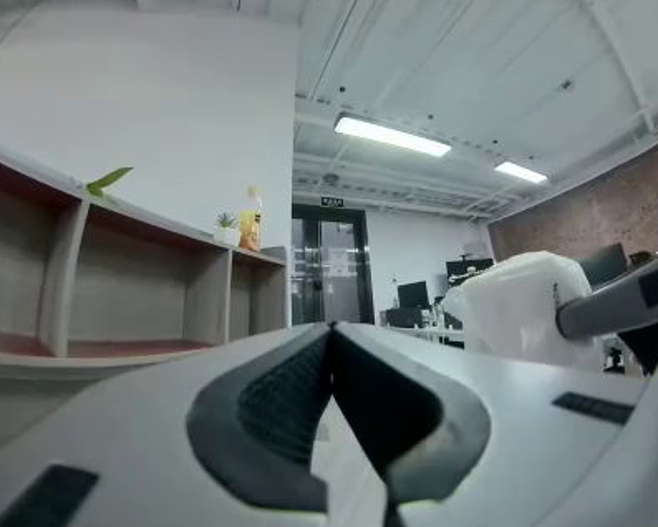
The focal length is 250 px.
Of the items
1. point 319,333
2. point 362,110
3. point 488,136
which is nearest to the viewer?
point 319,333

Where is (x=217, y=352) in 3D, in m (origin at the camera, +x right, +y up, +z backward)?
(-0.040, -0.033, -0.088)

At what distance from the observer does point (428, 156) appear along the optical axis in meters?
3.005

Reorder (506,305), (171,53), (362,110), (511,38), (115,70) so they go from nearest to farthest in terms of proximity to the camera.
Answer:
(506,305), (115,70), (171,53), (511,38), (362,110)

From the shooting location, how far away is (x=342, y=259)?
4161 mm

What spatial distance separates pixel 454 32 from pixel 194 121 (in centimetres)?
201.3

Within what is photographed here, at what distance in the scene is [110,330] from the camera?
1.317ft

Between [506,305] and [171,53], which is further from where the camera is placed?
[171,53]

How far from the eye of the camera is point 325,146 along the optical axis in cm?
273.6

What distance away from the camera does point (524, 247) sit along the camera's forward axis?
4.307 m

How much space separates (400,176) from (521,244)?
3.197m

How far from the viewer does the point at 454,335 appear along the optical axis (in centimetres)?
246.0

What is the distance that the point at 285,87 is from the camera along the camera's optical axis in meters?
1.106

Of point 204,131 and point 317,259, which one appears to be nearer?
point 204,131

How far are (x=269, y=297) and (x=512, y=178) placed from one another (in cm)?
459.2

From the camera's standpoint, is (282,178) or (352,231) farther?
(352,231)

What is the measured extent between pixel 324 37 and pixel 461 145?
2310 mm

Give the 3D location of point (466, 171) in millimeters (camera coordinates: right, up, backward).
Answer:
(2133, 1328, -3376)

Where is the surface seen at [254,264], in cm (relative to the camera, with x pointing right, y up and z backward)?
(-22.9, -0.7, -76.4)

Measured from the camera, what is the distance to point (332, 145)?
2.702 m

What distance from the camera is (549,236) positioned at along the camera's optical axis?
3.833 meters

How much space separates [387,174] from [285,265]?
2918mm

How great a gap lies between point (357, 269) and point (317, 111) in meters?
2.706
